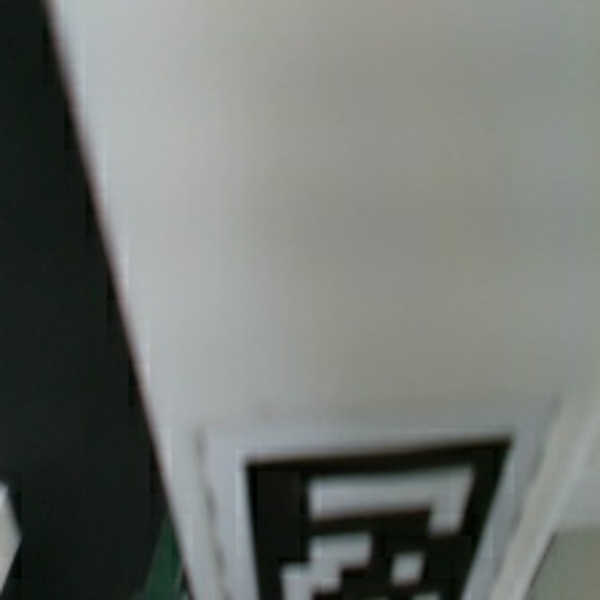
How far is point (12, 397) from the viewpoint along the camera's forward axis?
15.9 cm

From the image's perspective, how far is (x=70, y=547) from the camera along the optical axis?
0.151 m

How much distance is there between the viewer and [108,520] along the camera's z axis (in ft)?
0.520

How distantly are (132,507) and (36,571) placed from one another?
1.28 inches

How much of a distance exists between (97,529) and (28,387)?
0.041 m

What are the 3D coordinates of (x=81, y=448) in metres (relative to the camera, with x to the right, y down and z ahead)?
(-0.085, 0.033, 0.162)

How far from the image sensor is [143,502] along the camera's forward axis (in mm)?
165

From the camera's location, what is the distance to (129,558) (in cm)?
15.7

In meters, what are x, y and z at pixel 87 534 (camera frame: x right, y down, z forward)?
(-0.079, 0.049, 0.155)

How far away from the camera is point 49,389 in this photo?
164mm

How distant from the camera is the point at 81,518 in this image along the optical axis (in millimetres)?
155

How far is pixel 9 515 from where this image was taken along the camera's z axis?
0.480ft

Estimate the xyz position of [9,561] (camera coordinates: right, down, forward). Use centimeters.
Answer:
(-9.9, 5.0, 14.2)

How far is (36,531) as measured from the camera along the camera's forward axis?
0.149m

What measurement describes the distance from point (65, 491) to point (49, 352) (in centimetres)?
3.3
